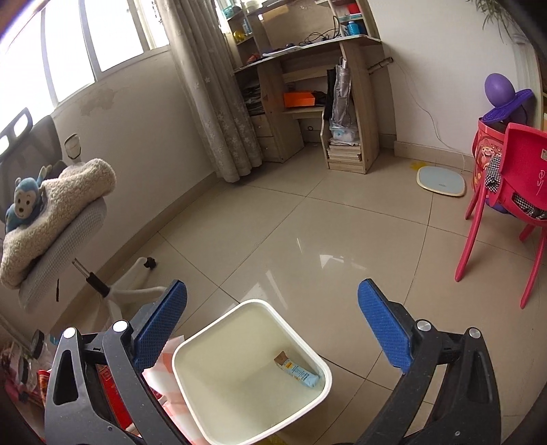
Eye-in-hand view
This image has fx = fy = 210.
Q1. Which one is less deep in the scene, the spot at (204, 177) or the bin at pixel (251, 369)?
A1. The nearer one is the bin at pixel (251, 369).

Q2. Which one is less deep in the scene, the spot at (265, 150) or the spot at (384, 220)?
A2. The nearer one is the spot at (384, 220).

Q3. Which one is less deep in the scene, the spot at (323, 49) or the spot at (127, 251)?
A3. The nearer one is the spot at (323, 49).

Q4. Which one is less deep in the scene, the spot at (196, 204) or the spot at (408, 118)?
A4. The nearer one is the spot at (408, 118).

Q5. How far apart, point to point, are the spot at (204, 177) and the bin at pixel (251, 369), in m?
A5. 1.283 m

